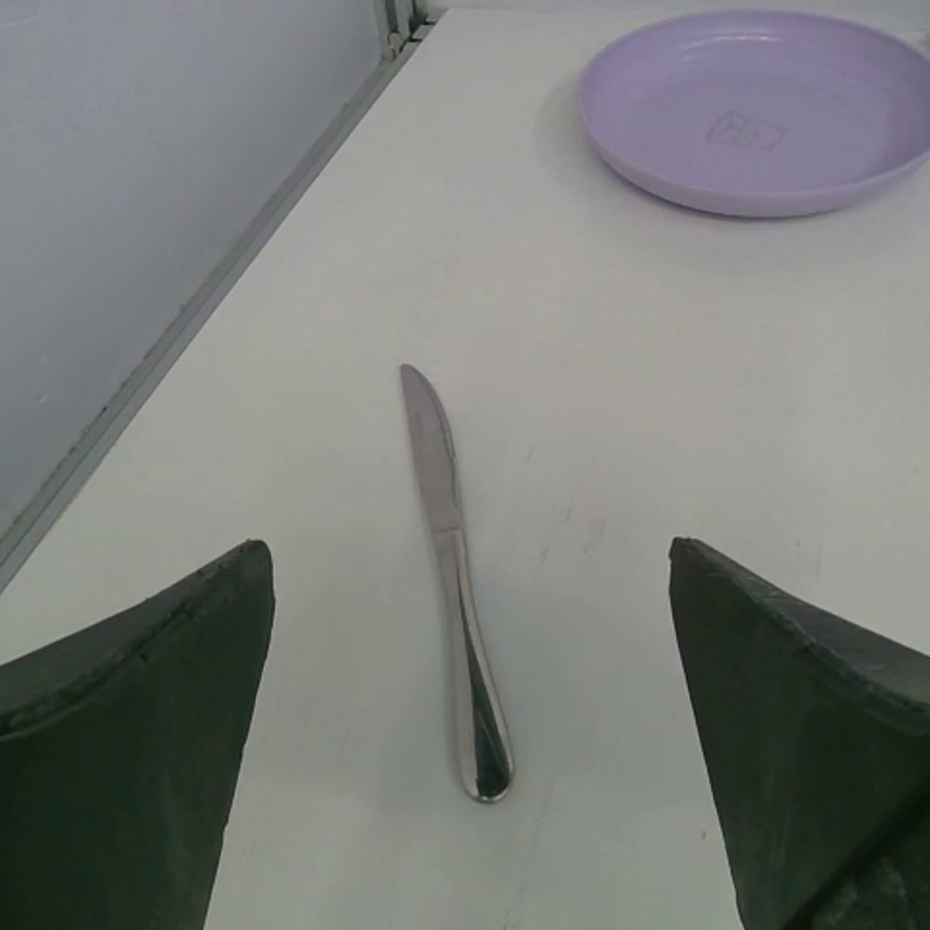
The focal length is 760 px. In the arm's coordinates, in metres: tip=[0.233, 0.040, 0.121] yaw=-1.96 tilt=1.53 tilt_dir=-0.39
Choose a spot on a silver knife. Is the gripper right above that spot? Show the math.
Silver knife: at (485, 756)
Spot straight below the gripper: (507, 740)
Error right in the image ≈ -0.008 m
Error up in the image ≈ -0.005 m
Image right, in the arm's axes = (cos(yaw), sin(yaw)) = (cos(-1.96), sin(-1.96)) = (-0.379, -0.925)
Image up, in the arm's axes = (-sin(yaw), cos(yaw)) = (0.925, -0.379)
Move = error right · image right + error up · image up = -0.008 · (-0.379, -0.925) + (-0.005) · (0.925, -0.379) = (-0.002, 0.009) m
Goal = tip + move = (0.233, 0.040) + (-0.002, 0.009) = (0.231, 0.049) m
Length of the move = √((-0.002)² + 0.009²) = 0.009 m
Lined up (within 0.02 m)? 0.009 < 0.02, so yes
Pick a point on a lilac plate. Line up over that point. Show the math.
Lilac plate: at (739, 115)
Spot straight below the gripper: (507, 740)
Error right in the image ≈ 0.146 m
Error up in the image ≈ 0.350 m
Image right, in the arm's axes = (cos(yaw), sin(yaw)) = (cos(-1.96), sin(-1.96)) = (-0.379, -0.925)
Image up, in the arm's axes = (-sin(yaw), cos(yaw)) = (0.925, -0.379)
Move = error right · image right + error up · image up = 0.146 · (-0.379, -0.925) + 0.350 · (0.925, -0.379) = (0.268, -0.268) m
Goal = tip + move = (0.233, 0.040) + (0.268, -0.268) = (0.501, -0.228) m
Length of the move = √(0.268² + (-0.268)²) = 0.379 m
Lined up before moving (within 0.02 m)? 0.379 ≥ 0.02, so no
